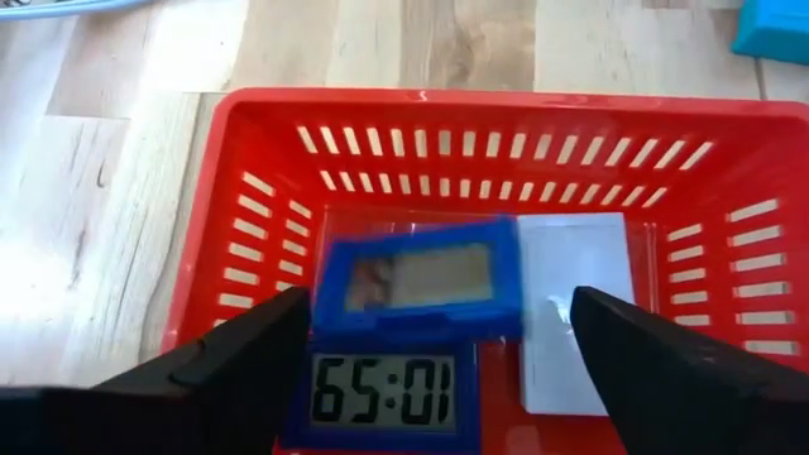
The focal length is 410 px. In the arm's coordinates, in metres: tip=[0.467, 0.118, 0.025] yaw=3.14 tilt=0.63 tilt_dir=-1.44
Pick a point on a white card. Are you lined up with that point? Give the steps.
White card: pixel (575, 257)
Where the gripper would land if it went straight down: (446, 306)
Offset right in the image ≈ 0.041 m
Offset up in the image ≈ 0.015 m
Image right, in the arm's axes = (cos(yaw), sin(yaw)) = (cos(3.14), sin(3.14)) = (-1.000, 0.002)
Image up, in the arm's axes = (-sin(yaw), cos(yaw)) = (-0.002, -1.000)
Move = offset right × image right + offset up × image up = 0.041 × (-1.000, 0.002) + 0.015 × (-0.002, -1.000) = (-0.041, -0.015) m
Goal = tip + move = (0.467, 0.118) + (-0.041, -0.015) = (0.426, 0.103) m
Distance to move = √((-0.041)² + (-0.015)²) = 0.044 m
Lined up (within 0.02 m)? 0.044 ≥ 0.02, so no
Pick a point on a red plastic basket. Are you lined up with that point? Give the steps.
Red plastic basket: pixel (253, 164)
Where the gripper would land if it went straight down: (446, 306)
Offset right in the image ≈ -0.054 m
Offset up in the image ≈ 0.039 m
Image right, in the arm's axes = (cos(yaw), sin(yaw)) = (cos(3.14), sin(3.14)) = (-1.000, 0.002)
Image up, in the arm's axes = (-sin(yaw), cos(yaw)) = (-0.002, -1.000)
Move = offset right × image right + offset up × image up = -0.054 × (-1.000, 0.002) + 0.039 × (-0.002, -1.000) = (0.054, -0.039) m
Goal = tip + move = (0.467, 0.118) + (0.054, -0.039) = (0.521, 0.079) m
Distance to move = √(0.054² + (-0.039)²) = 0.067 m
Lined up (within 0.02 m)? 0.067 ≥ 0.02, so no
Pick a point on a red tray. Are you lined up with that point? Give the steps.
Red tray: pixel (253, 127)
Where the gripper would land if it went straight down: (446, 306)
Offset right in the image ≈ -0.052 m
Offset up in the image ≈ 0.048 m
Image right, in the arm's axes = (cos(yaw), sin(yaw)) = (cos(3.14), sin(3.14)) = (-1.000, 0.002)
Image up, in the arm's axes = (-sin(yaw), cos(yaw)) = (-0.002, -1.000)
Move = offset right × image right + offset up × image up = -0.052 × (-1.000, 0.002) + 0.048 × (-0.002, -1.000) = (0.052, -0.048) m
Goal = tip + move = (0.467, 0.118) + (0.052, -0.048) = (0.519, 0.070) m
Distance to move = √(0.052² + (-0.048)²) = 0.071 m
Lined up (within 0.02 m)? 0.071 ≥ 0.02, so no
